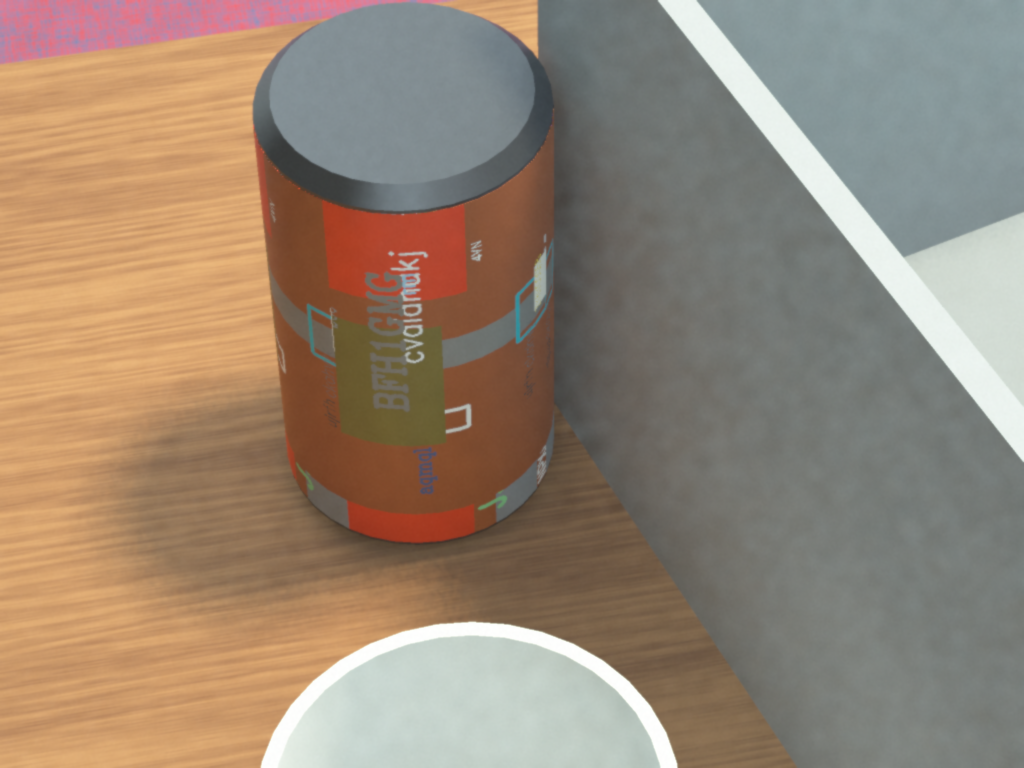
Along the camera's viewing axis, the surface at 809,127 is 0.72 metres out.
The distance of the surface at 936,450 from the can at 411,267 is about 0.14 metres.
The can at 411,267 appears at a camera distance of 0.64 metres.
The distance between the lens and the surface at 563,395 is 0.74 metres.
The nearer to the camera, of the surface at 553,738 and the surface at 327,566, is the surface at 553,738.
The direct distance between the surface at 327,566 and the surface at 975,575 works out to 0.21 metres.
